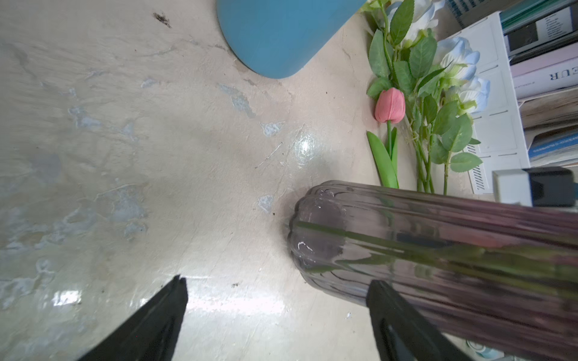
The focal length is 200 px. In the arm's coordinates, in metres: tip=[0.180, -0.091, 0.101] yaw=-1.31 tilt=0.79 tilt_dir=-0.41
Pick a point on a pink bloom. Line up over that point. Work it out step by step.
Pink bloom: pixel (389, 105)
Where the gripper would land: (223, 251)
Gap right in the picture ≈ 0.206 m
Gap up in the picture ≈ 0.157 m
Picture right, in the arm's axes = (cos(yaw), sin(yaw)) = (cos(-1.31), sin(-1.31)) = (0.258, -0.966)
Picture up, in the arm's axes = (-sin(yaw), cos(yaw)) = (0.966, 0.258)
Move = gap right · picture right + gap up · picture up = 0.206 · (0.258, -0.966) + 0.157 · (0.966, 0.258) = (0.205, -0.158) m
Goal = tip + move = (0.180, -0.091) + (0.205, -0.158) = (0.385, -0.249) m
Length of the move = √(0.205² + (-0.158)²) = 0.259 m
Lined up to begin with (within 0.02 m)? 0.259 ≥ 0.02, so no
